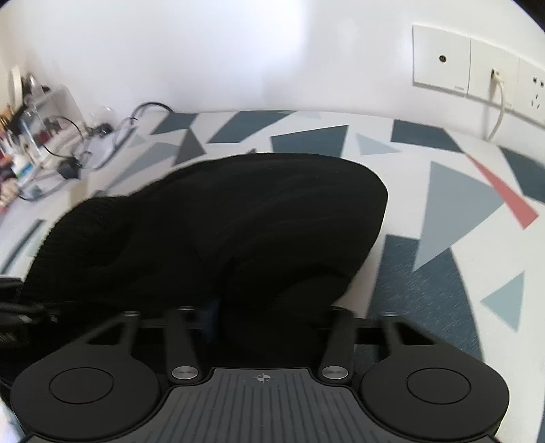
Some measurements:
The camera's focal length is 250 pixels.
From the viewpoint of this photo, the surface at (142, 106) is 21 inches away.
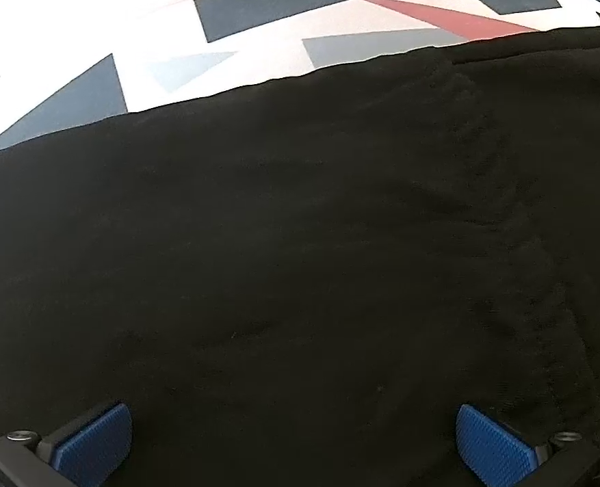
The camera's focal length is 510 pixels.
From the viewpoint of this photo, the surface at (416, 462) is 5 inches away.
